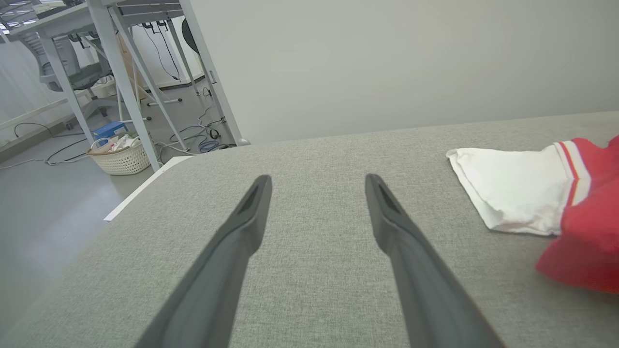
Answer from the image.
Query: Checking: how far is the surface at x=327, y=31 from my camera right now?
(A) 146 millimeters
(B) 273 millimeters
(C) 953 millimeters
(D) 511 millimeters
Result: D
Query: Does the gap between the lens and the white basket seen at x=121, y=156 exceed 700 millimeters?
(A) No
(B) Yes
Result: B
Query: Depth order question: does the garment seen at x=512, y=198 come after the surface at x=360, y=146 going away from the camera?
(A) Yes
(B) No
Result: B
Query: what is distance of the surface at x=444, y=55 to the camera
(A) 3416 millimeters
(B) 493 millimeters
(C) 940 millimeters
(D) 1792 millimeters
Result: B
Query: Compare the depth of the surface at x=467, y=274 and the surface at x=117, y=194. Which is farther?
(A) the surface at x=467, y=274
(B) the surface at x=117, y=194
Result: B
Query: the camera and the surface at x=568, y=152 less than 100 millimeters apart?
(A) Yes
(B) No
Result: B
